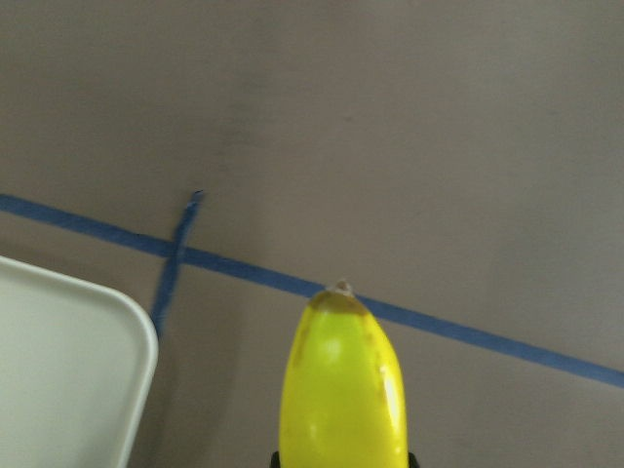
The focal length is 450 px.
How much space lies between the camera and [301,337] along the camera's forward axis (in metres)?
0.18

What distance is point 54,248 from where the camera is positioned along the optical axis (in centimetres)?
25.5

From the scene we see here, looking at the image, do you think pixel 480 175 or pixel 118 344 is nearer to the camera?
pixel 118 344

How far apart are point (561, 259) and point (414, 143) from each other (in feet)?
0.41

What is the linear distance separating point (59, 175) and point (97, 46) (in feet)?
0.27

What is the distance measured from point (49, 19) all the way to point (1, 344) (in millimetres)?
190

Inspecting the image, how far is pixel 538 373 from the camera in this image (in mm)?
290

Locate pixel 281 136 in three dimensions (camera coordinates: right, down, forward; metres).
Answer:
(-0.019, -0.062, 0.281)

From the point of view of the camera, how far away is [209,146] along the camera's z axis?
0.27 meters

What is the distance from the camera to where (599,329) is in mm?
299

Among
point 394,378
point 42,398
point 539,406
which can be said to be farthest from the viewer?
point 539,406

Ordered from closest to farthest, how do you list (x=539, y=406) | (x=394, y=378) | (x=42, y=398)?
(x=394, y=378) → (x=42, y=398) → (x=539, y=406)

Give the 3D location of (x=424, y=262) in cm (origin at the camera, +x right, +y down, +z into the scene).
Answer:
(7.1, 1.7, 28.6)

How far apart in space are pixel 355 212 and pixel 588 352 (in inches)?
7.08

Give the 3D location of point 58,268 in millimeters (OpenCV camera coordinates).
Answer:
(-142, 18, 254)

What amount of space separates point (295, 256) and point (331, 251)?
23mm

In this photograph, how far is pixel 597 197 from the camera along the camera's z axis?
0.31 m

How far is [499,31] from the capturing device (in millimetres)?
311

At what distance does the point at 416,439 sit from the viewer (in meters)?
0.27

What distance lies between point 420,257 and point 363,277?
0.129 feet

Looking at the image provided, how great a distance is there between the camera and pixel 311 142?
0.28m

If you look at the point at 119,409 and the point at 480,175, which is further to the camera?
the point at 480,175

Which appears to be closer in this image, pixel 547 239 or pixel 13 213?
pixel 13 213
